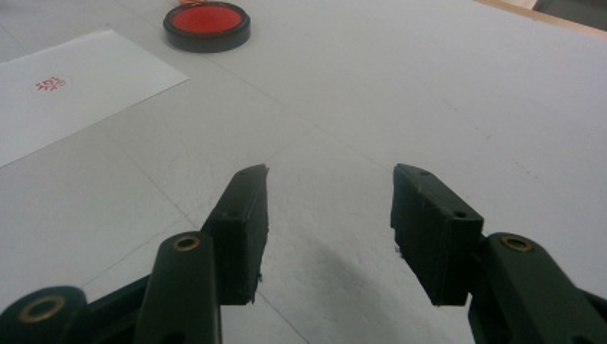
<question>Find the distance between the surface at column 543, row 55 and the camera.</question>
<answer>About 26.9 centimeters.</answer>
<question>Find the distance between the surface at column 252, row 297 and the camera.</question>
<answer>About 8.0 centimeters.</answer>
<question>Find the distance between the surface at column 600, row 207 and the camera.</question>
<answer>About 16.0 centimeters.</answer>
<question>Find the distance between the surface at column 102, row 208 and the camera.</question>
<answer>About 14.3 centimeters.</answer>
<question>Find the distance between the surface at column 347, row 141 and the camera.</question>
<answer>About 18.2 centimeters.</answer>
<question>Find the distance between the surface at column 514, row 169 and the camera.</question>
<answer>About 17.4 centimeters.</answer>
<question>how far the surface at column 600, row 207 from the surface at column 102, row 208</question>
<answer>About 24.7 centimeters.</answer>
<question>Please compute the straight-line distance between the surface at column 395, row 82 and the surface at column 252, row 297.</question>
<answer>About 19.4 centimeters.</answer>
